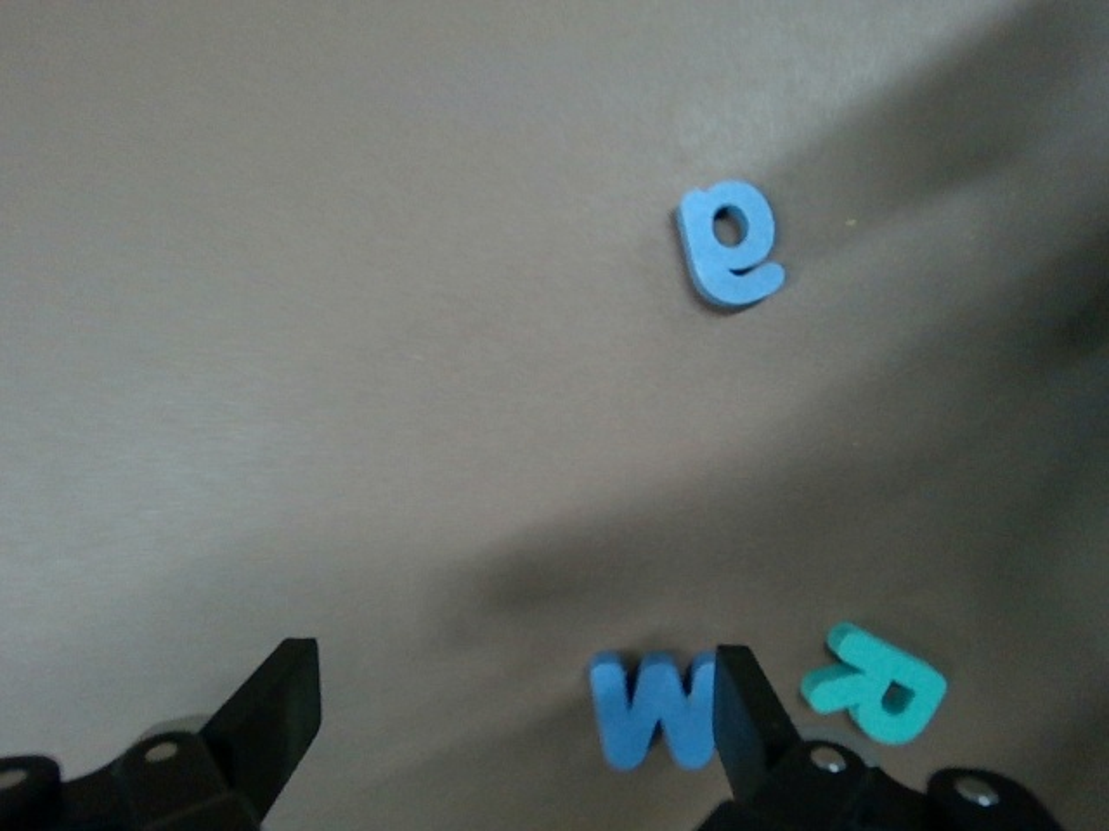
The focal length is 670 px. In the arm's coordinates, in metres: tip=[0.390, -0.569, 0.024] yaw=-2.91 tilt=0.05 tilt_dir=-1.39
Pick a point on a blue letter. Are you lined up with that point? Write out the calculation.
Blue letter: at (661, 702)
Where the gripper would land: (524, 634)
Error right in the picture: about 0.038 m
Error up in the picture: about -0.018 m
Picture right, in the arm's axes = (cos(yaw), sin(yaw)) = (cos(-2.91), sin(-2.91)) = (-0.973, -0.230)
Picture up, in the arm's axes = (-sin(yaw), cos(yaw)) = (0.230, -0.973)
Move = error right * picture right + error up * picture up = 0.038 * (-0.973, -0.230) + (-0.018) * (0.230, -0.973) = (-0.041, 0.009) m
New position = tip + move = (0.390, -0.569) + (-0.041, 0.009) = (0.349, -0.560) m
Length of the move = sqrt((-0.041)^2 + 0.009^2) = 0.042 m
Lined up (within 0.02 m)? 0.042 >= 0.02, so no
